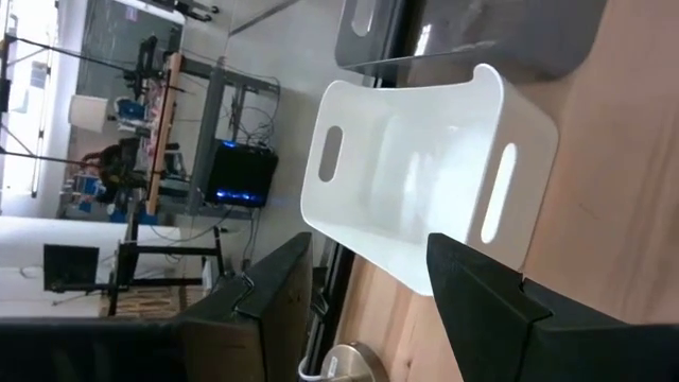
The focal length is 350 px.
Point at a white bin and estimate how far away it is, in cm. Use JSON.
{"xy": [430, 137], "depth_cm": 31.8}
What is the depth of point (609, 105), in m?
0.206
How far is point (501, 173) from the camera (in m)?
0.201
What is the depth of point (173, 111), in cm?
272.1
